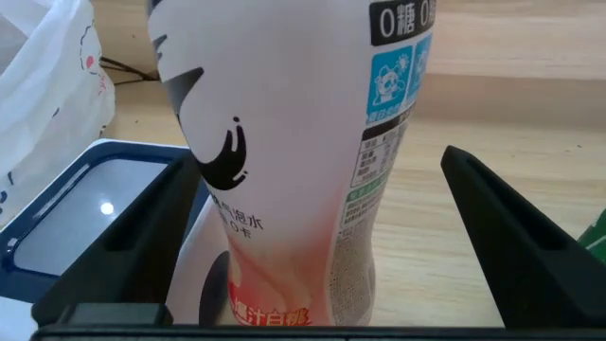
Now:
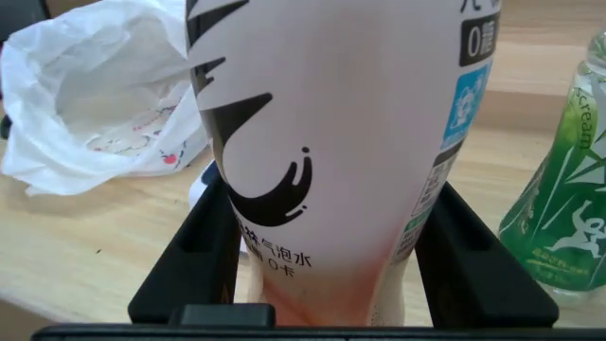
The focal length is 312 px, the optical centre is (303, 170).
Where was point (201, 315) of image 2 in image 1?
on the gripper
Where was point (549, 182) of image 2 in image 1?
out of view
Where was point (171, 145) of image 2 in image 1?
out of view
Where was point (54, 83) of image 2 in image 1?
out of view
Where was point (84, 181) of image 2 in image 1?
out of view
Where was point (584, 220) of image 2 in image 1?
out of view
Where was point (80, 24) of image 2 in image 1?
out of view
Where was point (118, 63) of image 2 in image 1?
out of view
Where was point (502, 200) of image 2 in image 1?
hidden
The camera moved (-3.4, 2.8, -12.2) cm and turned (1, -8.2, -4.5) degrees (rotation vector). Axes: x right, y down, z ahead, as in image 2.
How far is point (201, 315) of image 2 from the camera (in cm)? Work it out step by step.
In image 1: it moves with the camera, so can't triangulate
Estimated depth ≈ 6.2 cm
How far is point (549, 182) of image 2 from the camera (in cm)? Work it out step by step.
In image 1: out of view, so can't triangulate
Estimated depth ≈ 20.0 cm
